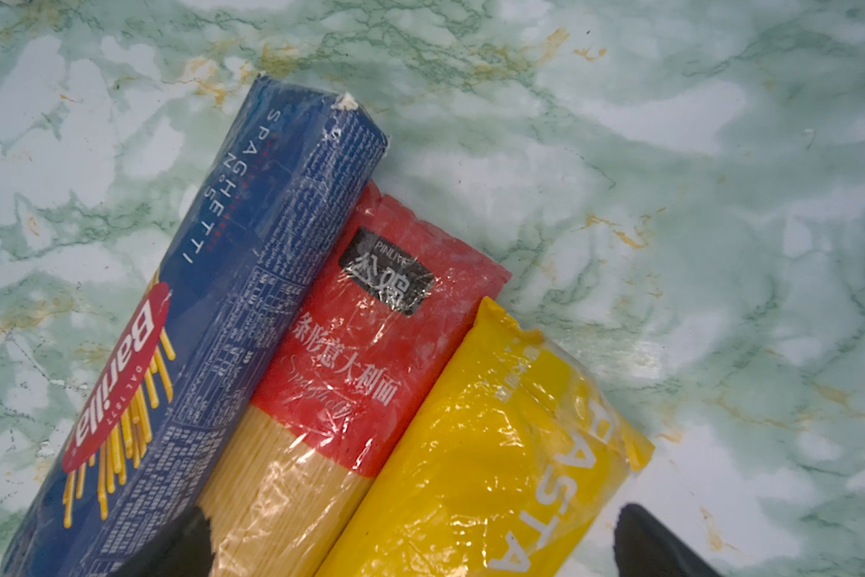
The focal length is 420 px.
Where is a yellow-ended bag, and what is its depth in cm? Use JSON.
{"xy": [490, 476], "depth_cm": 16.1}
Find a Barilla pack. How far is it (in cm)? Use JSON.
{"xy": [181, 368], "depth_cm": 16.1}
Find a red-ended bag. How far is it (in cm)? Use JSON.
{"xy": [361, 341], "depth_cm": 17.1}
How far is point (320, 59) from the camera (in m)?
0.213
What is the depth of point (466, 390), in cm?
16.6
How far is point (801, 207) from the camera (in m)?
0.172
